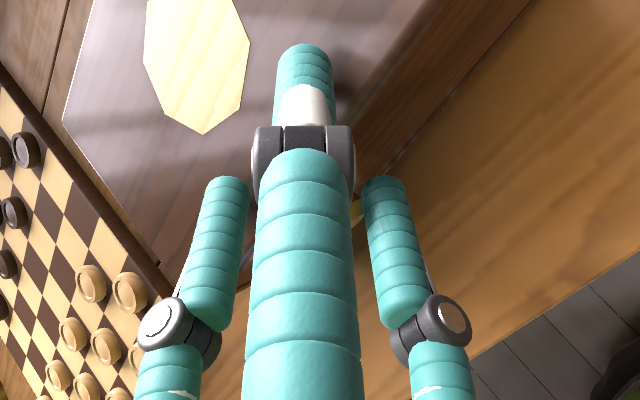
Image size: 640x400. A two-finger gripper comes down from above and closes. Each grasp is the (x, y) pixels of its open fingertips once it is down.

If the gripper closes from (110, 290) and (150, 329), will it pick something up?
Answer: No

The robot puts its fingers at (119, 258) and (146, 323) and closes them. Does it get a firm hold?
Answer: Yes

